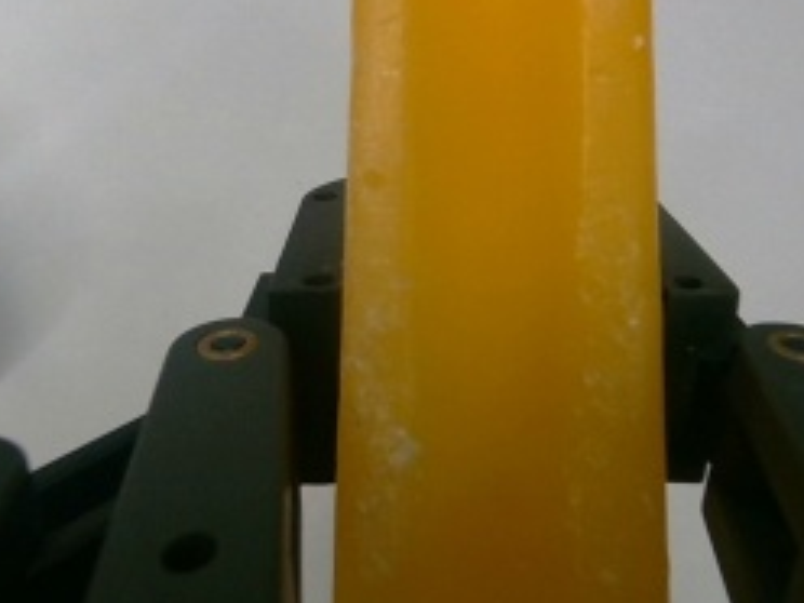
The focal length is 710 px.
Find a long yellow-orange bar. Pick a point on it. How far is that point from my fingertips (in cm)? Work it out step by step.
Where the fingertips would meet: pixel (491, 265), depth ≈ 11.2 cm
Long yellow-orange bar: pixel (500, 500), depth ≈ 7.0 cm
Ahead = object depth − fingertip depth = 7.0 − 11.2 = -4.2 cm
Right of the fingertips ≈ -0.3 cm
Down from the fingertips ≈ 2.3 cm
Total distance = √(ahead² + right² + down²) = √((-4.2)² + (-0.3)² + 2.3²) = 4.8 cm
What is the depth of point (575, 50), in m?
0.077
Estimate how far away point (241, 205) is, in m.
0.220
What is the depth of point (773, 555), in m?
0.069
